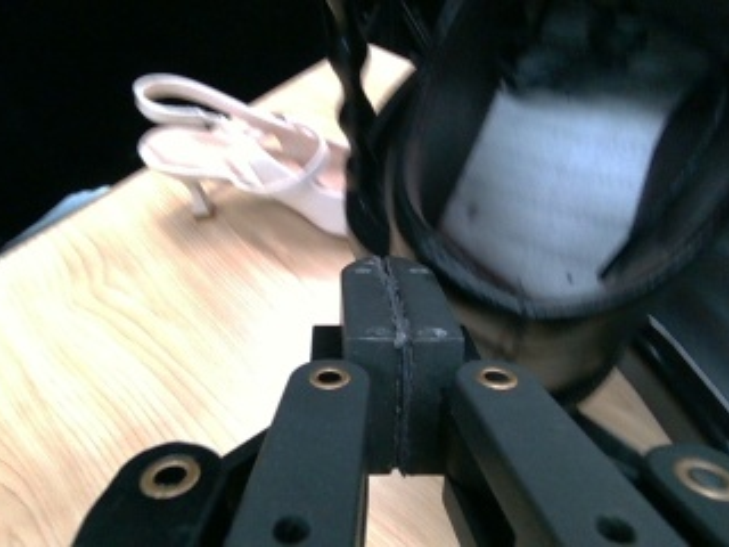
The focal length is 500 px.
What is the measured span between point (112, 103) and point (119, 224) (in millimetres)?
801

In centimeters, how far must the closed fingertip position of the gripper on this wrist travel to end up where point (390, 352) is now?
3.2

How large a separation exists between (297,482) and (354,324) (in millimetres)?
35

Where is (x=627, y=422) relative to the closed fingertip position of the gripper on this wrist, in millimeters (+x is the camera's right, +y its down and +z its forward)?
(137, 74, 158)

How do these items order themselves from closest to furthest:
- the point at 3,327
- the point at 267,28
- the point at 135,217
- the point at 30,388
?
the point at 30,388 → the point at 3,327 → the point at 135,217 → the point at 267,28

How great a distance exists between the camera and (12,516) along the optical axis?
0.263m

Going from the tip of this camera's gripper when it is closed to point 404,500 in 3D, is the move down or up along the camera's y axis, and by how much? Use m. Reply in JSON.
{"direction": "down", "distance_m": 0.110}

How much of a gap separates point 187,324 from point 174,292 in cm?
3.1

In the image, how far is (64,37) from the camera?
91.0 centimetres

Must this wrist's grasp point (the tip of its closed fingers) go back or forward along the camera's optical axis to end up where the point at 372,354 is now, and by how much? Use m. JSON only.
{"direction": "back", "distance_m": 0.032}

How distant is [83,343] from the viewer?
0.327 m

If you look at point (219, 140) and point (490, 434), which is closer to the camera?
point (490, 434)

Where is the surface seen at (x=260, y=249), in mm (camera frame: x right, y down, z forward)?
(-77, -18, 366)

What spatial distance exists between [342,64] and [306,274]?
0.183 metres

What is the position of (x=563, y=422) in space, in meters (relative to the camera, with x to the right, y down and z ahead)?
(0.025, 0.019, 0.063)

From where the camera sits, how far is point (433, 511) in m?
0.251

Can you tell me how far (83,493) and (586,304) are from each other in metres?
0.287

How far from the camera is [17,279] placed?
1.203 feet

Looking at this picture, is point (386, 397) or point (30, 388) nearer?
point (386, 397)

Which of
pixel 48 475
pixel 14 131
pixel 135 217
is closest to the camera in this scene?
pixel 48 475

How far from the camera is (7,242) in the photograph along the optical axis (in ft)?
3.585

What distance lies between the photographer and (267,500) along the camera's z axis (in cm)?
5.0

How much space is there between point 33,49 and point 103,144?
9.37 inches

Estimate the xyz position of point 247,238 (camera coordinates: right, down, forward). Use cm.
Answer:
(-8.9, -2.7, 37.3)

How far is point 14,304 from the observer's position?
35.2cm

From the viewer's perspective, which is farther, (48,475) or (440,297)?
(48,475)

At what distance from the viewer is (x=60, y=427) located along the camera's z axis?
0.292m
